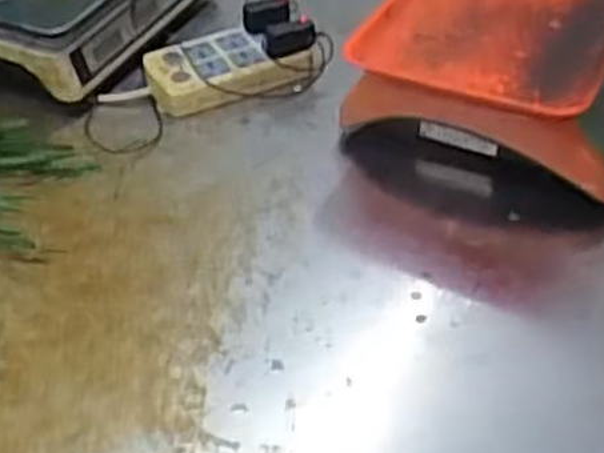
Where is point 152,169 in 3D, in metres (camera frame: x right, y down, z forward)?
(-0.158, -0.060, 1.026)

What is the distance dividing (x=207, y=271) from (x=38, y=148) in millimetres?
261

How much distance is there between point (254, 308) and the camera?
862mm

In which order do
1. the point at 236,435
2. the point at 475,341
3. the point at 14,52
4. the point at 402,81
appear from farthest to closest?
the point at 14,52 > the point at 402,81 > the point at 475,341 > the point at 236,435

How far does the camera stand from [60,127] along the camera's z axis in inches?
41.81

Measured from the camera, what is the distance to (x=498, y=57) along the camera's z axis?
0.960 m

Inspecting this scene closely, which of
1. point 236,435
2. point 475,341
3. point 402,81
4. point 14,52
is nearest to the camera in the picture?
point 236,435

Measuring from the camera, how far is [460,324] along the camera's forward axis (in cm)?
85.8

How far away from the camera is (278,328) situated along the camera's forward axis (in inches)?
33.25

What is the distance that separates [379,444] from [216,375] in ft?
0.475

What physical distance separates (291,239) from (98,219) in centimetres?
19.6

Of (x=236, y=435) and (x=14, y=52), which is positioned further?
(x=14, y=52)

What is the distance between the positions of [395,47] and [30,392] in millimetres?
474

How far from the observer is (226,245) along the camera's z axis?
0.928 meters

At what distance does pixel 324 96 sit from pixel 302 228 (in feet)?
0.752

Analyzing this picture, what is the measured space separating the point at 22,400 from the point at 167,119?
0.387 metres

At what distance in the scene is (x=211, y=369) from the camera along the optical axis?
2.666 feet

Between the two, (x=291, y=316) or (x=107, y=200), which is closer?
(x=291, y=316)

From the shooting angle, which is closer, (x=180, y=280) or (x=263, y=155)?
(x=180, y=280)

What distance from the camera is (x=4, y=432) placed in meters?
0.772

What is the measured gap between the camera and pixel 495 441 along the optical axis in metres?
0.775

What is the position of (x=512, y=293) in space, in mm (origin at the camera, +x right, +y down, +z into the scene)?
(186, 60, 885)

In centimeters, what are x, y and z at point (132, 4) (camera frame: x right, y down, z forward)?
(-19.6, -25.8, 112.0)
